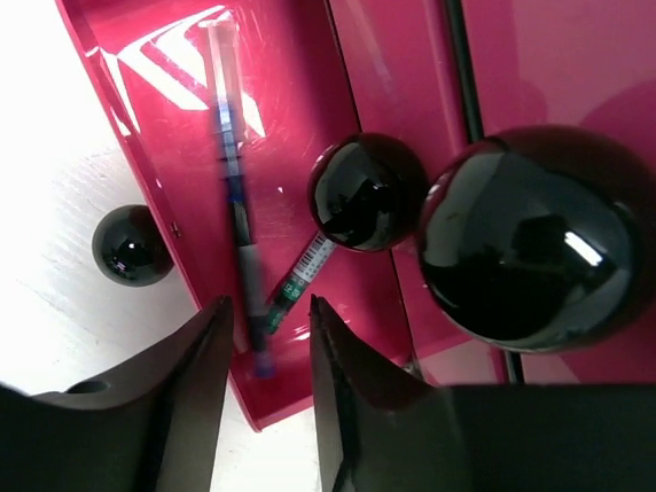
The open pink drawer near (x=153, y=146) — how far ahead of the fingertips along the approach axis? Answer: 6.6 centimetres
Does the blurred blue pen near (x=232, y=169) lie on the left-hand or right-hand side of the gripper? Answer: left
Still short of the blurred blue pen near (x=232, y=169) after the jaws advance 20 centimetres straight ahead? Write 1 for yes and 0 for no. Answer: 0
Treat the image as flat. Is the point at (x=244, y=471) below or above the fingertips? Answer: below
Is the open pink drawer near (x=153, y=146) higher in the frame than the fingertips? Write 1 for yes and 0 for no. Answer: 1
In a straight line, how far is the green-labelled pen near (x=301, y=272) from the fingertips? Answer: 4.7 centimetres
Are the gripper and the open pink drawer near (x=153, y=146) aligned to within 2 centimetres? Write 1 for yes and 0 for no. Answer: 0
